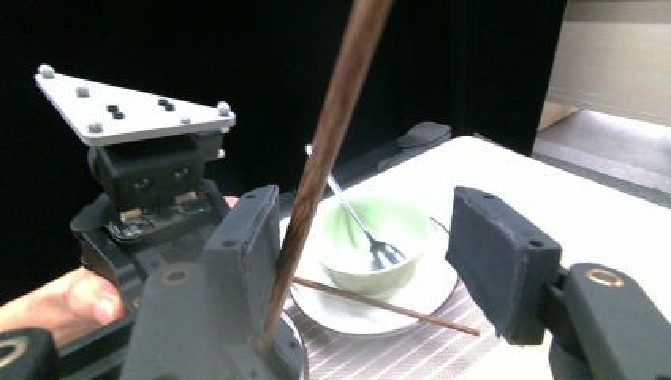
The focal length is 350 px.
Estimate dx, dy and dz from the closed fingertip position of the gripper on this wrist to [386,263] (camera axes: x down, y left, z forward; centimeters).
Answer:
(7.0, -4.5, 24.1)

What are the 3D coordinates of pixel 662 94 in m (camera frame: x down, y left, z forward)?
(-0.332, -1.150, 1.202)

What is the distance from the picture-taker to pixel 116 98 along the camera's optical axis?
15.3 centimetres

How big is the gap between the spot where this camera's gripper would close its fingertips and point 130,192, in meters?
0.106

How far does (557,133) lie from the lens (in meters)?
1.774

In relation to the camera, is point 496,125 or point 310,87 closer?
point 310,87

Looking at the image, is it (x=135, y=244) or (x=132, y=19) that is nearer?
(x=135, y=244)

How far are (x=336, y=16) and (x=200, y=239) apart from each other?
1.300 m

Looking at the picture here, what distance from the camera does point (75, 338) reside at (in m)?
0.243

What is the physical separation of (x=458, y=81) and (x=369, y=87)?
39.9 cm

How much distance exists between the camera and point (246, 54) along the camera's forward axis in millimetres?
1162

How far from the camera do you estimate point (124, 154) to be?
0.144m

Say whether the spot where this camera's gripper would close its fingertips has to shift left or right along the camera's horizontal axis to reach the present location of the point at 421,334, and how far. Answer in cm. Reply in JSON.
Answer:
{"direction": "right", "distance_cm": 7.2}

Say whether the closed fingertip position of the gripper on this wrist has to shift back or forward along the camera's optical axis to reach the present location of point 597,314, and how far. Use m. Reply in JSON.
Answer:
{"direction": "back", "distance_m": 0.059}

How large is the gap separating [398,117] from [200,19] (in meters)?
1.014

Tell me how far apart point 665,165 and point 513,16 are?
0.916 m

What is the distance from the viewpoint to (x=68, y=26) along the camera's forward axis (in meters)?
0.886

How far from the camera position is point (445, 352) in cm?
30.0

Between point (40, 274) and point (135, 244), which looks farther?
point (40, 274)

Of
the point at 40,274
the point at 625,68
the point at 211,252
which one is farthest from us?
the point at 625,68

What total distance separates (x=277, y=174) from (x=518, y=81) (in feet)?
3.316

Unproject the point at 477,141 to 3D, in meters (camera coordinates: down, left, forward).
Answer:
(-0.081, -0.244, 0.588)

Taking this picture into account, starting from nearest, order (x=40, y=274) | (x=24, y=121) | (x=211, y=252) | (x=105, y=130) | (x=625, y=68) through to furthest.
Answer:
(x=211, y=252)
(x=105, y=130)
(x=24, y=121)
(x=40, y=274)
(x=625, y=68)

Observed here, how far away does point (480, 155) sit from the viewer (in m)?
0.549

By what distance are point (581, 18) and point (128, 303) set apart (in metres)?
1.713

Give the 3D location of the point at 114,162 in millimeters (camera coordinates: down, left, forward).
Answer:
(-11, 90, 141)

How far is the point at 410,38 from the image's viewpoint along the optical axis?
1.565 metres
